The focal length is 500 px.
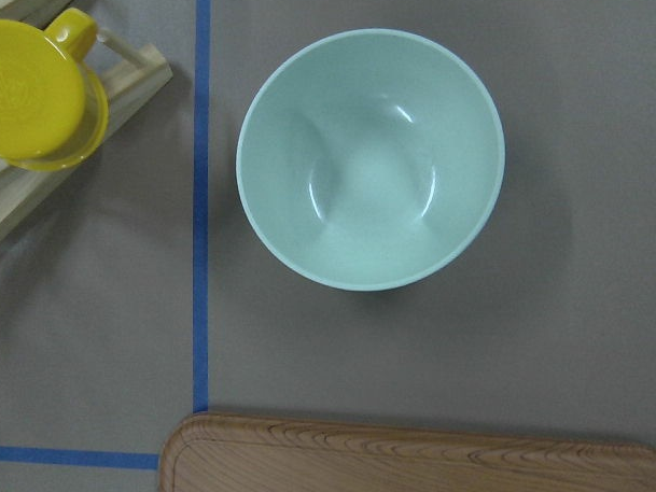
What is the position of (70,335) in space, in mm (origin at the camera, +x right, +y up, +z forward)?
(-172, -60, 335)

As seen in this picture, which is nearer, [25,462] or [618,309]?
[618,309]

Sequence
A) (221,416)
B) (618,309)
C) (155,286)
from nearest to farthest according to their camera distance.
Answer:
1. (618,309)
2. (221,416)
3. (155,286)

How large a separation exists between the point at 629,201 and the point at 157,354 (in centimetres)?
29.7

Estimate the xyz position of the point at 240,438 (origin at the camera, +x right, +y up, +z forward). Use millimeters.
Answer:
(-52, -114, 296)

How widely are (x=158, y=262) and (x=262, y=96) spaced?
13.3 centimetres

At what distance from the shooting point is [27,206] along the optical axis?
339 millimetres

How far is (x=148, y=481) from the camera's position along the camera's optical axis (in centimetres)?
31.5

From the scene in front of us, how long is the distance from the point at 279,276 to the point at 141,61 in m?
0.160

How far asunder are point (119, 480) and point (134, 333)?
94mm

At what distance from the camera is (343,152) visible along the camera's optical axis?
305 millimetres

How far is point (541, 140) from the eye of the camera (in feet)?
0.957

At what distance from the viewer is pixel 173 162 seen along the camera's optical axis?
1.091 feet

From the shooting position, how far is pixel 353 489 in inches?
11.05

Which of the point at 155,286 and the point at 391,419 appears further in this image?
the point at 155,286

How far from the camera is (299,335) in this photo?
30.7 cm

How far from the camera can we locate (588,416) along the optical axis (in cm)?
27.3

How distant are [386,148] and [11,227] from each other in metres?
0.260

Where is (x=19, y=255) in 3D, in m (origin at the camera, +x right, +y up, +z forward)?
(-0.214, -0.007, 0.347)

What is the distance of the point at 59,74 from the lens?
0.247 metres

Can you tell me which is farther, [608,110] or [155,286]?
[155,286]

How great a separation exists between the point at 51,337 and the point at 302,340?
17.4cm

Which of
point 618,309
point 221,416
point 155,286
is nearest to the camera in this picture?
point 618,309
